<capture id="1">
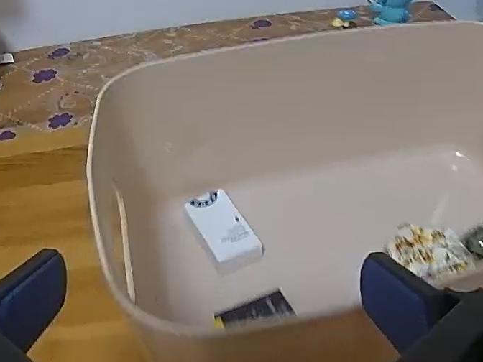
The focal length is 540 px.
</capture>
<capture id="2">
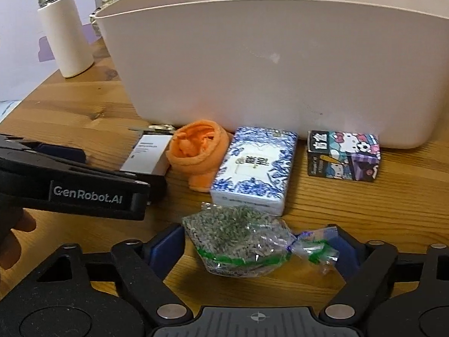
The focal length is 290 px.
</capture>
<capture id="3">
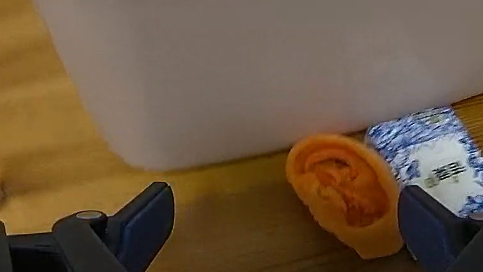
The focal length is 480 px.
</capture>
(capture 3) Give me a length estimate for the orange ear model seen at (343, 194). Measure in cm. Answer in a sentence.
Along its longest axis, the orange ear model seen at (343, 194) measures 6.3 centimeters.
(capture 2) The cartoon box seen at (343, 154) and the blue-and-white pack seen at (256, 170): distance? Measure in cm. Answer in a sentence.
Going straight from the cartoon box seen at (343, 154) to the blue-and-white pack seen at (256, 170) covers 6.0 centimeters.
